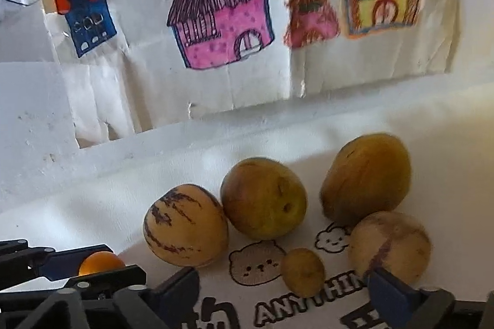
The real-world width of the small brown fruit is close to 2.5 centimetres.
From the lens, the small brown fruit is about 18.1 centimetres away.
